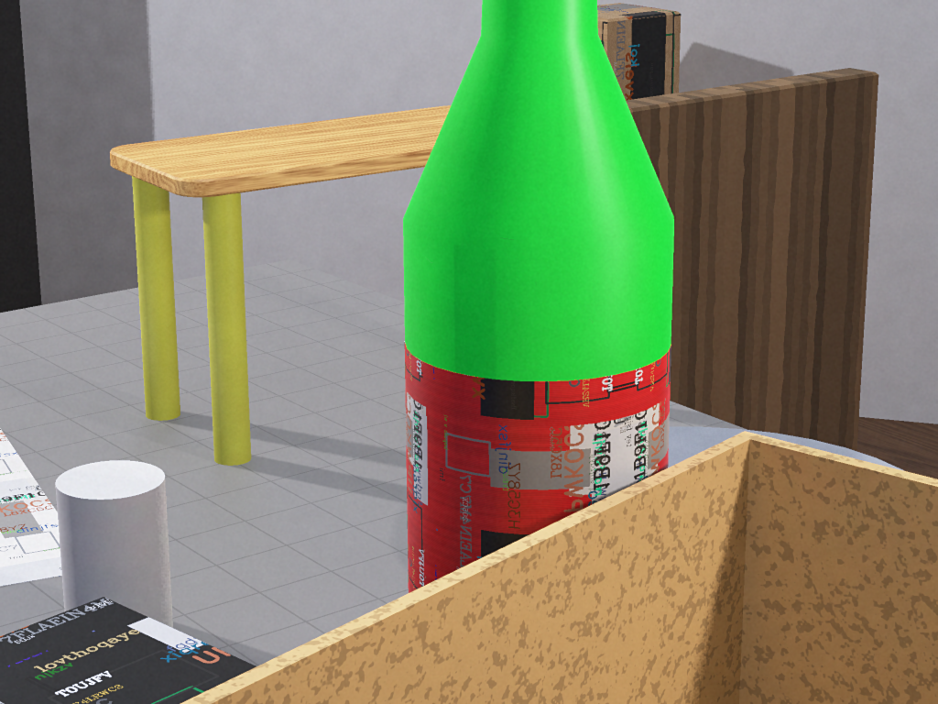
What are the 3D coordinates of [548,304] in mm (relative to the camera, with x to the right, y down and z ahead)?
(21, -12, 515)

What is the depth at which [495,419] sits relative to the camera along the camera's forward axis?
20.74 inches

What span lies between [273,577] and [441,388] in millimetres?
256

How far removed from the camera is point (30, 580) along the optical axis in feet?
2.51

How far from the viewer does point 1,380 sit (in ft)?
3.30

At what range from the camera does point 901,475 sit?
537 mm

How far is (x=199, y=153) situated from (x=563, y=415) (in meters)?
0.41

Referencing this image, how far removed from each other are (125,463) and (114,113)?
3442 millimetres

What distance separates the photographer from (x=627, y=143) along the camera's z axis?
1.725ft

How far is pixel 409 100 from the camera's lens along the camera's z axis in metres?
3.86

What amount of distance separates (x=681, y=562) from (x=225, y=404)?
0.37 metres

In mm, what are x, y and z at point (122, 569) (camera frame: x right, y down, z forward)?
(-123, 77, 691)

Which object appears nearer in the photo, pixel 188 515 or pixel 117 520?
pixel 117 520

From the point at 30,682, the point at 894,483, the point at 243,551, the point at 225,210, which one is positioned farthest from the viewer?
the point at 225,210

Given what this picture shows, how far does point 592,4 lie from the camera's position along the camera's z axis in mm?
522

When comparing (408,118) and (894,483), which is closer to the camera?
(894,483)

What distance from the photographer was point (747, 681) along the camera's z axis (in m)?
0.59

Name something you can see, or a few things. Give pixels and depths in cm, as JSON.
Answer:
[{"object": "cylinder", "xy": [115, 537], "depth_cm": 68.7}]
